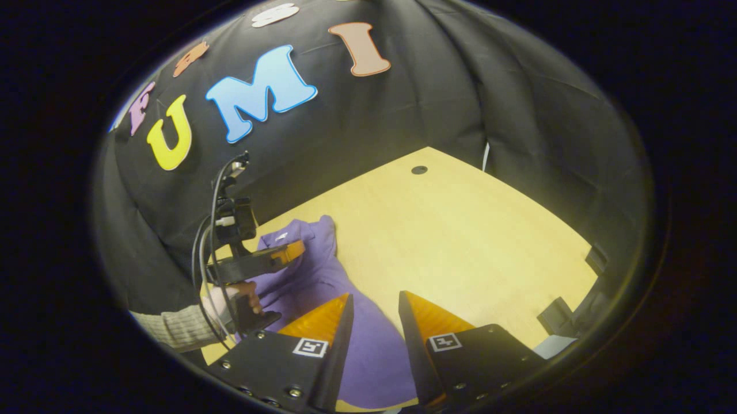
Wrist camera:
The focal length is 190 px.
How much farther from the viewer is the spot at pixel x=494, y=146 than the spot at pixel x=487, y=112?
8.5 cm
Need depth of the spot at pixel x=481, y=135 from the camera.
59.7 cm
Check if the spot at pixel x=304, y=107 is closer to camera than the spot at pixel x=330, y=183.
yes
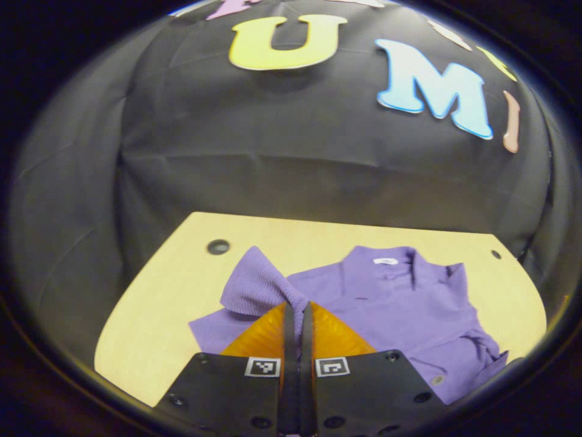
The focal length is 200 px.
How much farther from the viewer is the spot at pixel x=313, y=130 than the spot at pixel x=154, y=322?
23.1 cm
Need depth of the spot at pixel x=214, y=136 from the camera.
49.9 cm
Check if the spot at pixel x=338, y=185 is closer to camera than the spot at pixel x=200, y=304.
no
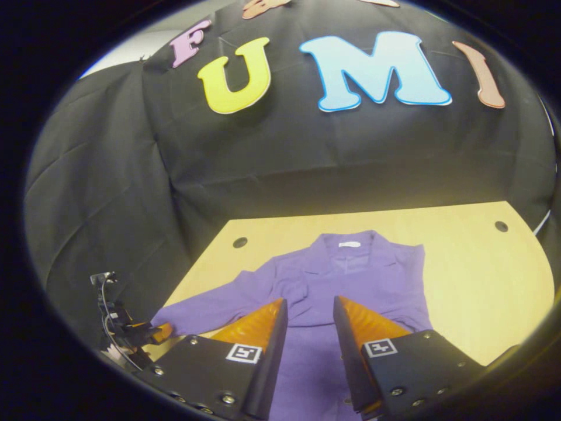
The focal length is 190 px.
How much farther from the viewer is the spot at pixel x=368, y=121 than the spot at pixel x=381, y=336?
34.8 cm
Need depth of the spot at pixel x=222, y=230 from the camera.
73.7 cm
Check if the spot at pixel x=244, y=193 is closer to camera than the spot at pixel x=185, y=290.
no
